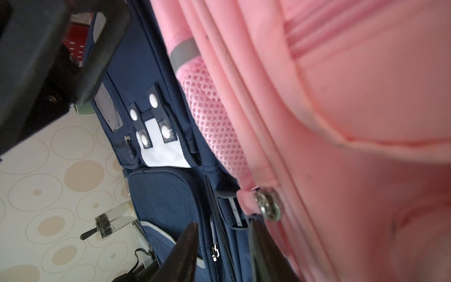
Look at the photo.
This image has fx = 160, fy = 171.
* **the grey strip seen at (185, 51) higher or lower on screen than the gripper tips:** higher
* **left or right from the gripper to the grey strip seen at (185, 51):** left
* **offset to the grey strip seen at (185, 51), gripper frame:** 0.019 m left, 0.090 m up, 0.022 m forward
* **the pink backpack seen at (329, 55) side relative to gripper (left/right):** right
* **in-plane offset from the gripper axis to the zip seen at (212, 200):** 0.012 m left, 0.028 m down
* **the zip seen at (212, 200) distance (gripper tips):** 0.059 m
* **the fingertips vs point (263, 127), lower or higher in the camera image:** lower
